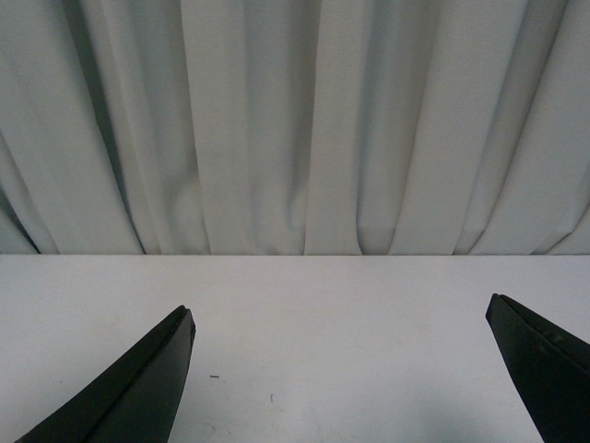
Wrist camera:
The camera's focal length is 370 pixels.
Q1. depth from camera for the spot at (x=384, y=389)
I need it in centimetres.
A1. 37.7 centimetres

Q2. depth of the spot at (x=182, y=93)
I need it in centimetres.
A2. 42.9 centimetres

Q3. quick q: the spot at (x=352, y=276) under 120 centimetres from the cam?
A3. yes

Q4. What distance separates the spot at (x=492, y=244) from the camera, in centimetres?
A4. 55.2 centimetres

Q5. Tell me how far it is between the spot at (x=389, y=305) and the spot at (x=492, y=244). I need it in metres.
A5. 0.204 metres

